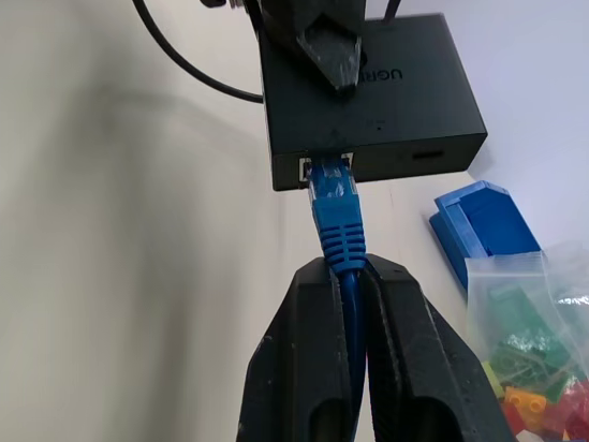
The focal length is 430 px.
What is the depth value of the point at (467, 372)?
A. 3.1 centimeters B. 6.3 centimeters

B. 6.3 centimeters

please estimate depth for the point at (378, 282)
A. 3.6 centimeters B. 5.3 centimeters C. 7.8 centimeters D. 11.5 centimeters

C. 7.8 centimeters

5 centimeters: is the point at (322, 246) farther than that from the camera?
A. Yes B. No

A. Yes

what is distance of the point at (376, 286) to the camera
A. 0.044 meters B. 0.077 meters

B. 0.077 meters

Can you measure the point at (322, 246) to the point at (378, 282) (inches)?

0.8 inches

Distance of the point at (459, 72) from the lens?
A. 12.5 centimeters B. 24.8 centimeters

A. 12.5 centimeters

